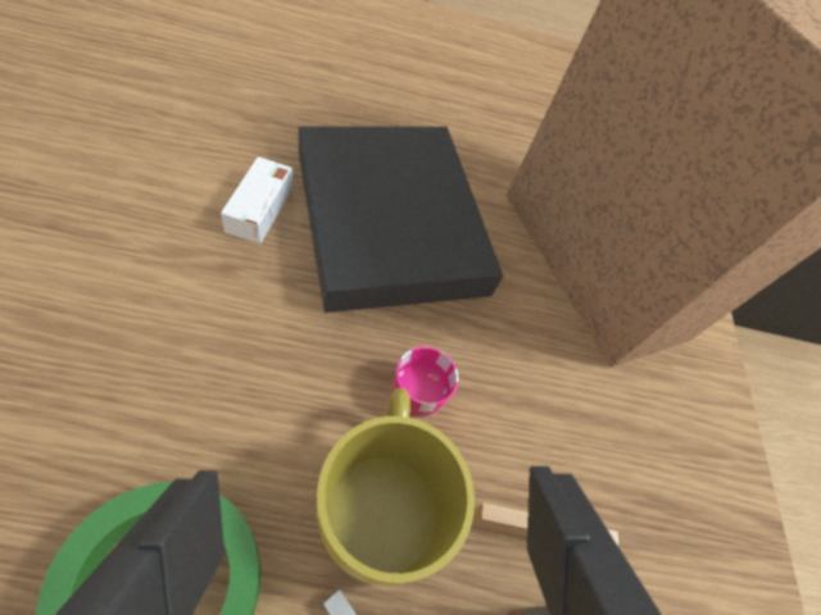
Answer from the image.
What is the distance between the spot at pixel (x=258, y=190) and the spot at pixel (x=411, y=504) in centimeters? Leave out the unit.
26.9
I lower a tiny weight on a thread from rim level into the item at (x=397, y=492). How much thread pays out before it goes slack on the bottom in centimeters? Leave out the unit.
6.2
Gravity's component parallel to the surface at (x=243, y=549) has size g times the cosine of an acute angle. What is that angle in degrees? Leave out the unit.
90
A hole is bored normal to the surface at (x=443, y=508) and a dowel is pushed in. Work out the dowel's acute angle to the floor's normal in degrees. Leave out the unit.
85
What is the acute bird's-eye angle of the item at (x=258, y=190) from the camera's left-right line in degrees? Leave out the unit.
75
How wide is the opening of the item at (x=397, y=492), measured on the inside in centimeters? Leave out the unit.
7.6
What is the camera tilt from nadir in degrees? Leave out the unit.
33
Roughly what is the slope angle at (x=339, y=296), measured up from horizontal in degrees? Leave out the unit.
89
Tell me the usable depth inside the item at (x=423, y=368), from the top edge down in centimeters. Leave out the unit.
2.5
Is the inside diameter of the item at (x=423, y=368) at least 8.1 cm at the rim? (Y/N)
N
